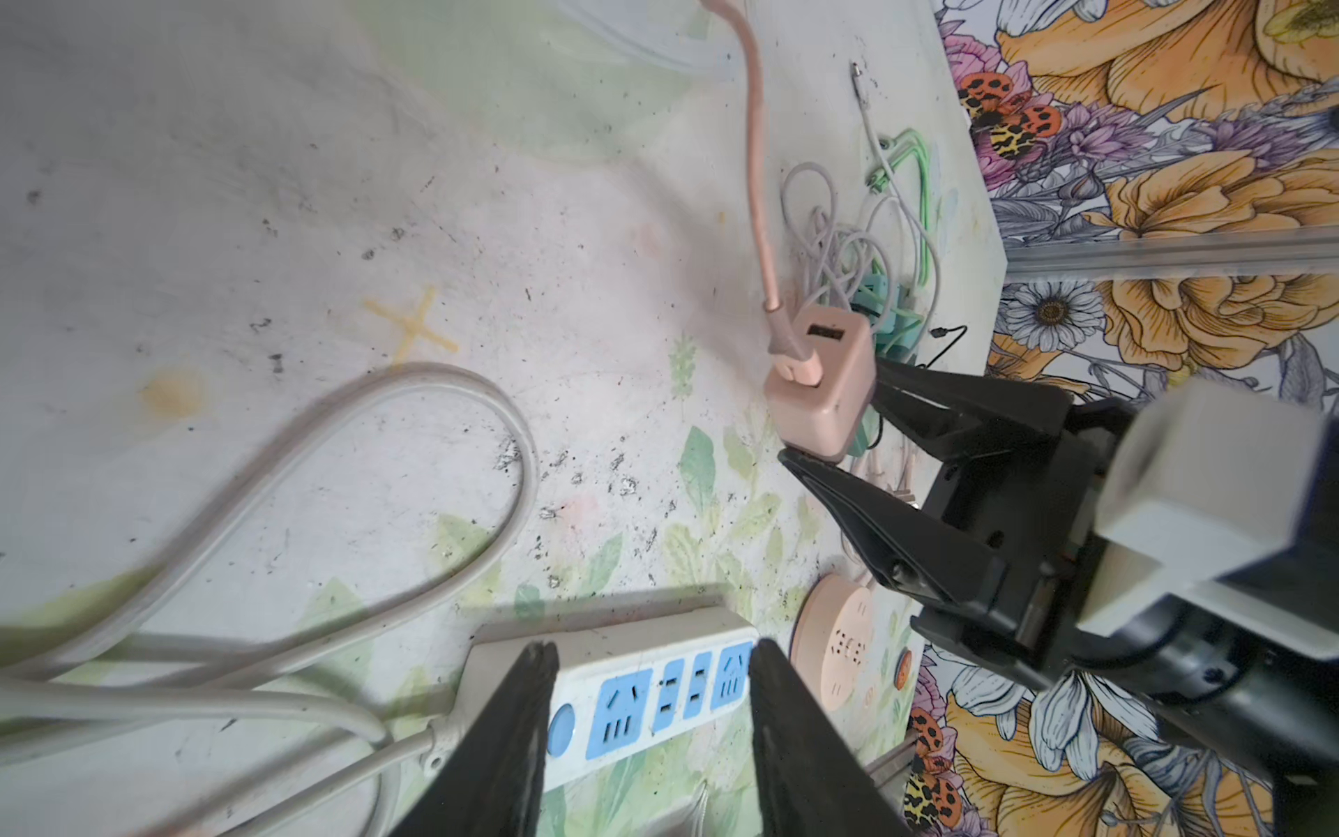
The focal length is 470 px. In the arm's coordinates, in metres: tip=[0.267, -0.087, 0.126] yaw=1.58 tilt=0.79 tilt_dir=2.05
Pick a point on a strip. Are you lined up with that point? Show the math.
Strip: pixel (653, 695)
Going straight down, the gripper lands at: (440, 511)
Offset right in the image ≈ 0.088 m
Offset up in the image ≈ -0.105 m
Image right, in the arm's axes = (cos(yaw), sin(yaw)) = (cos(1.58), sin(1.58)) = (-0.009, 1.000)
Image up, in the arm's axes = (-sin(yaw), cos(yaw)) = (-1.000, -0.009)
Move = offset right · image right + offset up · image up = 0.088 · (-0.009, 1.000) + (-0.105) · (-1.000, -0.009) = (0.104, 0.089) m
Goal = tip + move = (0.267, -0.087) + (0.104, 0.089) = (0.371, 0.002) m
Length of the move = √(0.104² + 0.089²) = 0.137 m
Lined up (within 0.02 m)? 0.137 ≥ 0.02, so no
